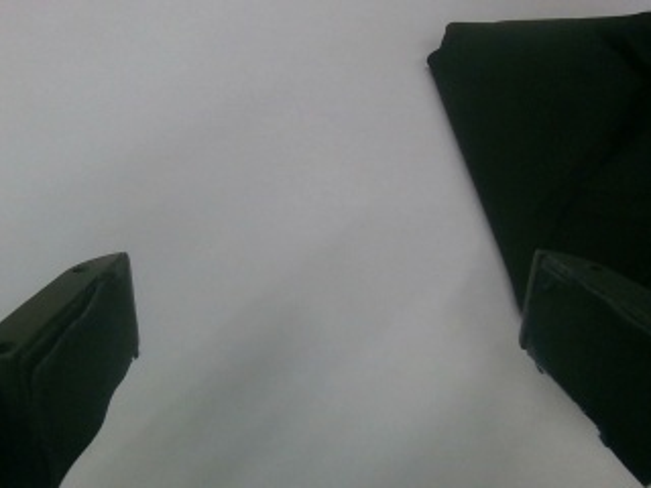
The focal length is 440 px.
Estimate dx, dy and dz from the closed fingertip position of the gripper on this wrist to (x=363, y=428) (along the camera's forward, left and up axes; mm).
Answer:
(35, -13, -54)

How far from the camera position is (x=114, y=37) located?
222mm

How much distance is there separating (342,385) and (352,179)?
9.0 cm

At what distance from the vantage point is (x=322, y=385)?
15.3 centimetres

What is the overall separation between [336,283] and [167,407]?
75mm

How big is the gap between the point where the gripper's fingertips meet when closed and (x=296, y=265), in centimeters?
6.1

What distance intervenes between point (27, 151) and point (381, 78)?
0.174 meters

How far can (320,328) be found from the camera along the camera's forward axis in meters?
0.163

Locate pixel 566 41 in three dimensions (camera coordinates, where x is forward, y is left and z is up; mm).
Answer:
(257, -133, 113)

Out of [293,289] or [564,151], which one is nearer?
[293,289]

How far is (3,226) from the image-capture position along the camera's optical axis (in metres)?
0.162

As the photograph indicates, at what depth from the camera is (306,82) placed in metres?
0.226

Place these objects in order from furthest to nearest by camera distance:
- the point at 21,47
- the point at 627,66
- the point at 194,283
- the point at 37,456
1. the point at 627,66
2. the point at 21,47
3. the point at 194,283
4. the point at 37,456

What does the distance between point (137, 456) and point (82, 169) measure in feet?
0.389

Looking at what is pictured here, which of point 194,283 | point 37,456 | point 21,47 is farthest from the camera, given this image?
point 21,47

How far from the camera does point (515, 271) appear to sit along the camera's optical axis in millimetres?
186

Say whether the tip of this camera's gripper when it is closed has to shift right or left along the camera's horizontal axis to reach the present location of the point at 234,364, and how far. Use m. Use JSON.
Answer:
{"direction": "left", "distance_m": 0.031}

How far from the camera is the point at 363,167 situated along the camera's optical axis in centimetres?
20.4

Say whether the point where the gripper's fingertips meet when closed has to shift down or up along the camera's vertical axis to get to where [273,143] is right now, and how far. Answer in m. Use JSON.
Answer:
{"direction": "up", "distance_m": 0.054}

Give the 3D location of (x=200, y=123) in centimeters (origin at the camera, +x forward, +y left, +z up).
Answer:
(20.3, 5.9, 5.7)

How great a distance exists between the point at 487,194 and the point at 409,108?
0.059 m

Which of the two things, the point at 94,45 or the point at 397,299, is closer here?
the point at 397,299

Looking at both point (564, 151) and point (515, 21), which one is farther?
point (515, 21)

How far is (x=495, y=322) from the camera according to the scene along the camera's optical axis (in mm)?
176

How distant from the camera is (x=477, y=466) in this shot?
0.488ft

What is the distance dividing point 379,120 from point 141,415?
0.544ft

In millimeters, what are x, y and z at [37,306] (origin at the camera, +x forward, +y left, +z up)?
(68, 47, -10)
